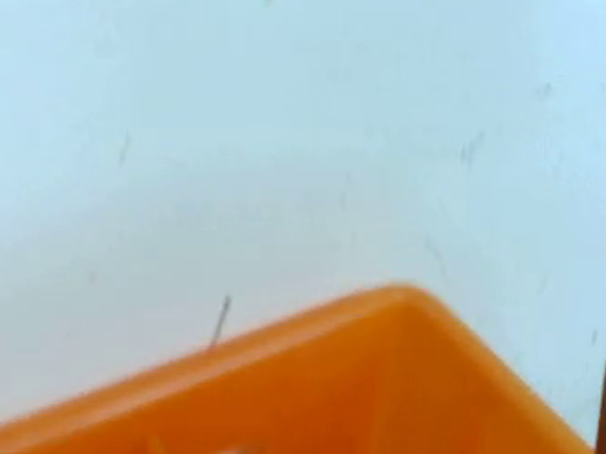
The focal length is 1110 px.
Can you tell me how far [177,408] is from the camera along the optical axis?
0.731 ft

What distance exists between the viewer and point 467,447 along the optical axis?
0.809ft

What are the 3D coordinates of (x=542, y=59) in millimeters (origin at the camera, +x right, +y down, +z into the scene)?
(55, -38, 251)

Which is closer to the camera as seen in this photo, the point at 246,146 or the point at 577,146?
the point at 246,146

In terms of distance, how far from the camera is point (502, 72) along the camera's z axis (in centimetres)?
24.5

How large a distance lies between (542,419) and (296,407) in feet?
0.177

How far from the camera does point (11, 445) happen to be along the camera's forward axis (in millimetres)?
203

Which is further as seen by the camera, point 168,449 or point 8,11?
point 168,449

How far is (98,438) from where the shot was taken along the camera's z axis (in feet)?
0.699

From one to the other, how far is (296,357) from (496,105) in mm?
72

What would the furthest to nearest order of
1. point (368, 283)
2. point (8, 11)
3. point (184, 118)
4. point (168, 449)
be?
point (368, 283)
point (168, 449)
point (184, 118)
point (8, 11)

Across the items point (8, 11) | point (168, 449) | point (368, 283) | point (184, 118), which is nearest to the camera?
point (8, 11)

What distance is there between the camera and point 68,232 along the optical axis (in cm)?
20.1

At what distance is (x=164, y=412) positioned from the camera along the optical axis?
8.71 inches

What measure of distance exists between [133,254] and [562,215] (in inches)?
5.21

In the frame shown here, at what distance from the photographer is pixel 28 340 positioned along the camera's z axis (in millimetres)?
207

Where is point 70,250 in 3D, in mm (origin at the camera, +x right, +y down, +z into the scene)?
(-42, 4, 203)

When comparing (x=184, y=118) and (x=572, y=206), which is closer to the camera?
(x=184, y=118)

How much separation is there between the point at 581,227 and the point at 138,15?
6.40 inches

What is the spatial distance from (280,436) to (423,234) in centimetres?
5.7

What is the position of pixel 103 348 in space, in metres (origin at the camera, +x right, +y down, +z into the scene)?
(-0.039, 0.023, 0.219)

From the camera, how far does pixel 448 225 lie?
0.265m

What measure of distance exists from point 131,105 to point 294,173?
0.138ft
